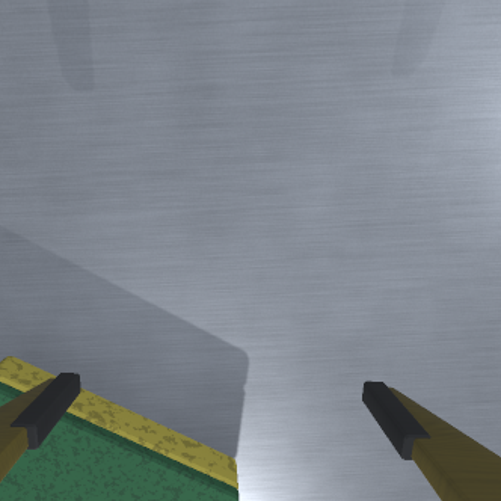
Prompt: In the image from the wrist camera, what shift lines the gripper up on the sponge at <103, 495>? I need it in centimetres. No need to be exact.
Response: About 5 centimeters left and 6 centimeters down.

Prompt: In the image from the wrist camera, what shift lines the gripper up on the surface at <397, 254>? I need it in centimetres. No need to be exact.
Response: About 7 centimeters right and 4 centimeters up.

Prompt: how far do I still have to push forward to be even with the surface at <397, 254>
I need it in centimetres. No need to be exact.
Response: 4 centimeters forward.

